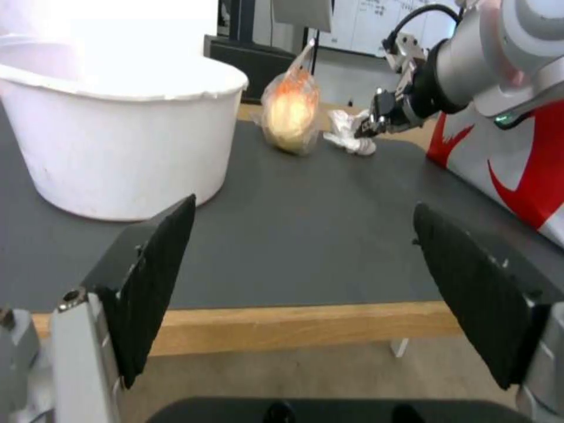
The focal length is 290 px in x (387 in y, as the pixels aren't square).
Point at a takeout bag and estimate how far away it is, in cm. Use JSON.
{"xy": [517, 170], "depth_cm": 37.9}
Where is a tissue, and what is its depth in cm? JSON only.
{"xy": [350, 131], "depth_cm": 50.6}
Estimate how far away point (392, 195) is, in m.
0.40
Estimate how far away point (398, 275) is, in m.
0.27
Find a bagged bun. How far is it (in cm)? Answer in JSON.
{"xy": [291, 115], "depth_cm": 43.7}
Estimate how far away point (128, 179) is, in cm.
24.3
